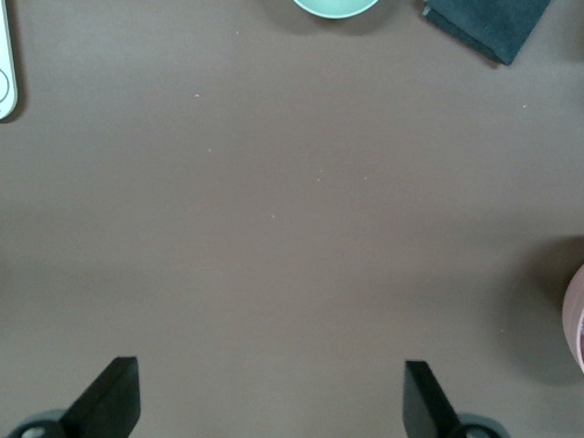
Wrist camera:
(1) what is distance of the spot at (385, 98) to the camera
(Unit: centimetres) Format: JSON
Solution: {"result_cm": 50.8}
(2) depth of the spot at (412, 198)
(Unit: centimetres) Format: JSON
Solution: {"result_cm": 53.3}
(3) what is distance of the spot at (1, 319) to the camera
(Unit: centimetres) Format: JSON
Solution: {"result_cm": 60.0}
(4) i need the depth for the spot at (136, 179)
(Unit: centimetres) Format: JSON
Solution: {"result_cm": 54.6}
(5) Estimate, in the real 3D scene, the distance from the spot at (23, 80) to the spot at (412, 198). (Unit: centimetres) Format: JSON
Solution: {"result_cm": 47.5}
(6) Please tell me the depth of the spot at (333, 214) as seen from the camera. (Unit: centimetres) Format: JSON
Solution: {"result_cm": 54.3}
